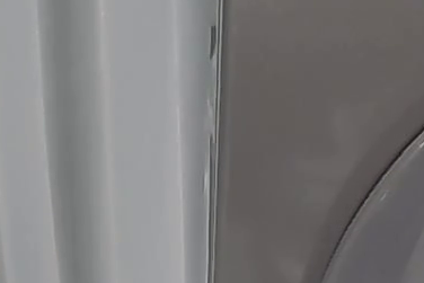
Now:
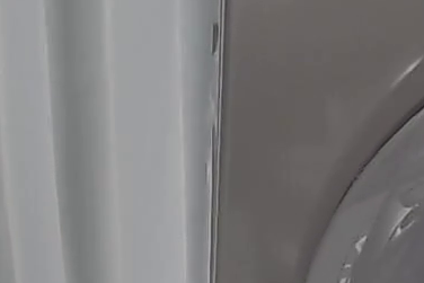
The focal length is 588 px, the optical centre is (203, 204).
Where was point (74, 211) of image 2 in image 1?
[68, 220]
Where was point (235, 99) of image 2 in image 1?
[234, 111]
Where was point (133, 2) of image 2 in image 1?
[128, 4]
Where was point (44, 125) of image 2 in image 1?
[36, 132]
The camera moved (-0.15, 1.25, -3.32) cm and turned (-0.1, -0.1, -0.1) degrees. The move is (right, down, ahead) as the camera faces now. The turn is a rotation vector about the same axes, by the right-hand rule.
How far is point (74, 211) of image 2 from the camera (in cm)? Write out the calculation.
Match in image 1: (68, 220)
Lens distortion: small
With the camera's turn undone = (68, 220) rotated by (0.1, 0.1, 0.1) degrees = (69, 219)
Shift in y = 219 - 211 = 8 px, too small to triangulate
Depth: about 95.4 cm
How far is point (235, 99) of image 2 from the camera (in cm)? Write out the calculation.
Match in image 1: (234, 111)
Lens distortion: small
With the camera's turn undone = (234, 111) rotated by (0.1, 0.1, 0.1) degrees = (235, 110)
Shift in y = 110 - 99 = 11 px
Pixels from centre = 110 - 204 = -94 px
Depth = (focal length * move down - pixels from centre * move ahead) / shift = (588 * 1.25 - (-94) * (-3.32)) / 11 = (735 - 312.08) / 11 = 422.92 / 11 = 38.4 cm
